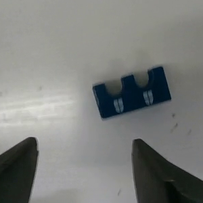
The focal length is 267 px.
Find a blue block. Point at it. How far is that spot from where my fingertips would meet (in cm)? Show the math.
Where the fingertips would meet: pixel (83, 144), depth ≈ 14.9 cm
Blue block: pixel (132, 92), depth ≈ 21.5 cm
Ahead = object depth - fingertip depth = 21.5 - 14.9 = 6.6 cm
Right of the fingertips ≈ 3.7 cm
Down from the fingertips ≈ -3.4 cm
Straight-line distance = √(ahead² + right² + down²) = √(6.6² + 3.7² + (-3.4)²) = 8.3 cm
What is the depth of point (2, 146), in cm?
25.9
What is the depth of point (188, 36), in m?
0.234
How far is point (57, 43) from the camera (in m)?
0.244
